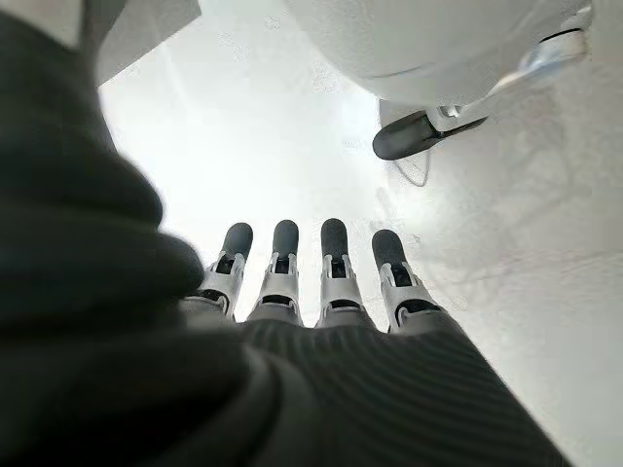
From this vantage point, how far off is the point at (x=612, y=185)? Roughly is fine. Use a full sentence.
The estimated depth of the point at (x=612, y=185) from the camera is 35 centimetres.
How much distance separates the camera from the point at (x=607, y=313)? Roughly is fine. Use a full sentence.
The point at (x=607, y=313) is at a depth of 37 centimetres.
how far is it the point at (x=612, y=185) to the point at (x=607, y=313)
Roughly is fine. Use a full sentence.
In the real scene, the point at (x=612, y=185) and the point at (x=607, y=313) are separated by 17 centimetres, point to point.
